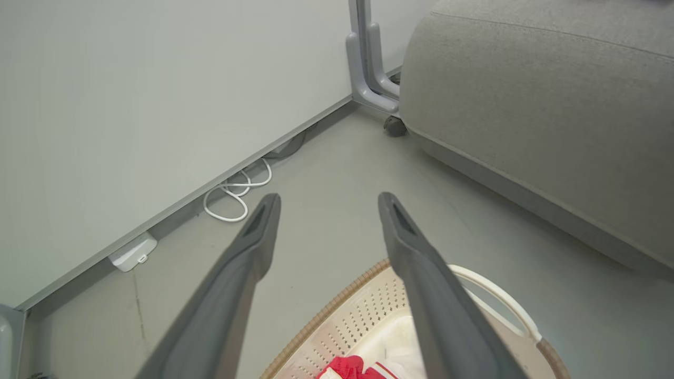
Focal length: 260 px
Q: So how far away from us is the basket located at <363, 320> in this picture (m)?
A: That's 0.377 m.
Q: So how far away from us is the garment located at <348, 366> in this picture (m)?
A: That's 0.367 m.
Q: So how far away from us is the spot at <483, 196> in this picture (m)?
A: That's 0.548 m.
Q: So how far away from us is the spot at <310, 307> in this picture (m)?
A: That's 0.461 m.
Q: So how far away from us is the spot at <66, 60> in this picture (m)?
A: That's 0.357 m.
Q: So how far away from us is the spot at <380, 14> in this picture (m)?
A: That's 0.683 m.
